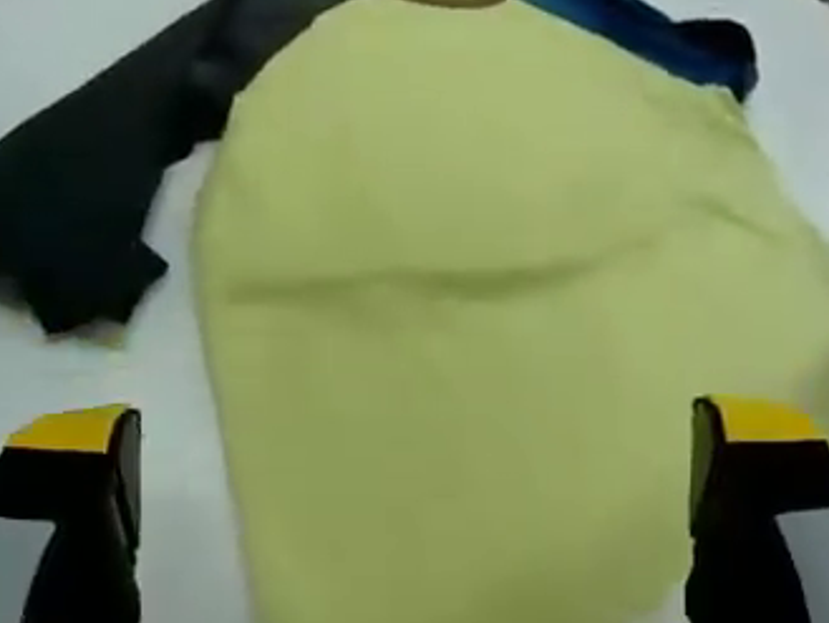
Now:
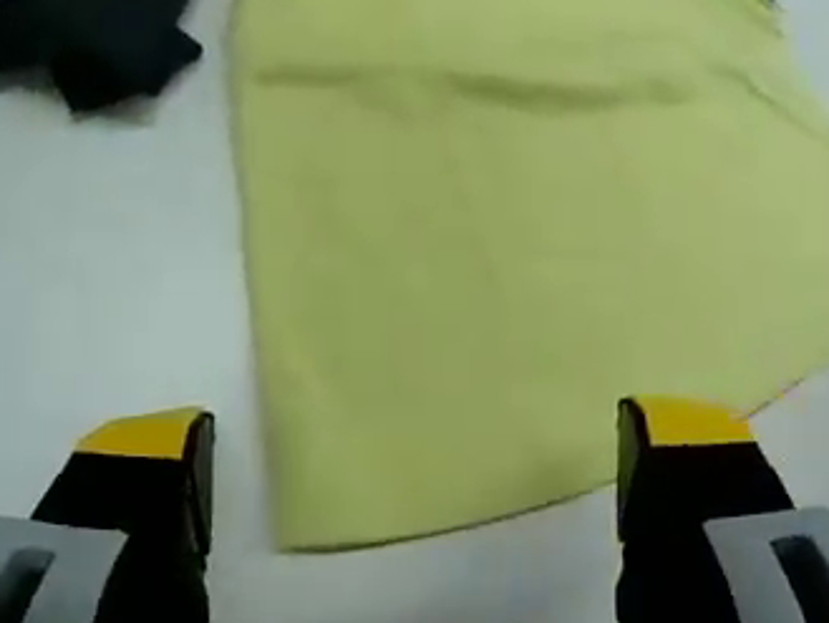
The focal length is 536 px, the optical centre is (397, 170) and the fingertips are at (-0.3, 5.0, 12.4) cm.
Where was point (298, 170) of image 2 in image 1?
[276, 396]
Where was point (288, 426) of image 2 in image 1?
[278, 611]
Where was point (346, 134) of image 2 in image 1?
[315, 350]
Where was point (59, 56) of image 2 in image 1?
[26, 272]
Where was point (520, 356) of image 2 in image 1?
[496, 546]
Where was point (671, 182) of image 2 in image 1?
[643, 343]
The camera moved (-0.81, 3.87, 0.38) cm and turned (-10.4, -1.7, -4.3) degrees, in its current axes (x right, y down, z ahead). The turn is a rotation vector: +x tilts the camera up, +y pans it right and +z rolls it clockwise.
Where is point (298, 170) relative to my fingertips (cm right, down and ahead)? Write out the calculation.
In image 1: (276, 396)
Lens distortion: too large to triangulate
Depth ≈ 16.6 cm
Right of the camera = (x - centre x) * depth / focal length = (298 - 397) * 16.6 / 536 = -3.1 cm
Down from the camera = (y - centre y) * depth / focal length = (170 - 170) * 16.6 / 536 = 0.0 cm
From the fingertips = (right, down, depth) - fingertips = (-3.1, 0.0, 16.6) - (-0.3, 5.0, 12.4) = (-2.8, -5.0, 4.2) cm
Is that point where the fingertips would close? no
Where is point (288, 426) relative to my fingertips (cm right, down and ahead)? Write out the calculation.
In image 1: (278, 611)
Lens distortion: too large to triangulate
Depth ≈ 12.2 cm
Right of the camera ≈ -2.7 cm
Down from the camera ≈ 6.5 cm
From the fingertips = (right, down, depth) - fingertips = (-2.7, 6.5, 12.2) - (-0.3, 5.0, 12.4) = (-2.4, 1.5, -0.2) cm
Is that point where the fingertips would close? maybe
